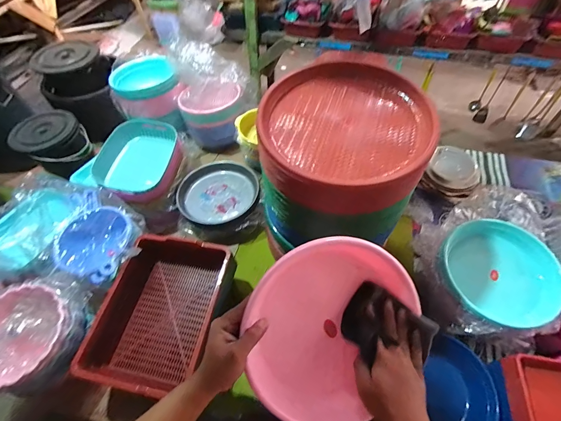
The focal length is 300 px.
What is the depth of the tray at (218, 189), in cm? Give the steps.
Opposite edges: (176, 193), (259, 193)
True size ≈ 30.1 cm
Size in pixels = 259 − 176 = 83 px
Distance from the camera = focal length × true size / size in pixels = 300 × 30.1 / 83 = 108.8 cm
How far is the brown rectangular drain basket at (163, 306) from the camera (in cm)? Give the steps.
Opposite edges: (195, 240), (121, 389)
True size ≈ 45.4 cm
Size in pixels = √((195 − 121)² + (389 − 240)²) = 166 px
Distance from the camera = focal length × true size / size in pixels = 300 × 45.4 / 166 = 82.0 cm
